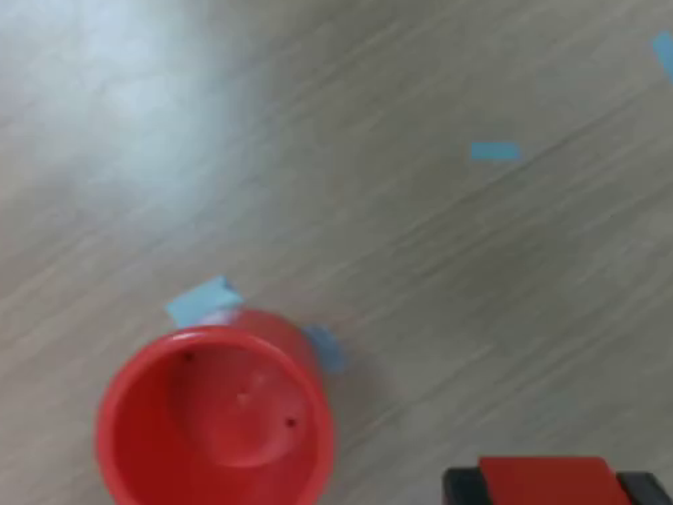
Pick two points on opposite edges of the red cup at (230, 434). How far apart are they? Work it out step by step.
True span ≈ 9.5 cm
Edge pixels: (102, 476), (327, 404)
Apparent span = √((327 − 102)² + (476 − 404)²) = 236 px
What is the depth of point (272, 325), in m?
0.366
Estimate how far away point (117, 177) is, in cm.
38.7
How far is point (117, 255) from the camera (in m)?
0.393
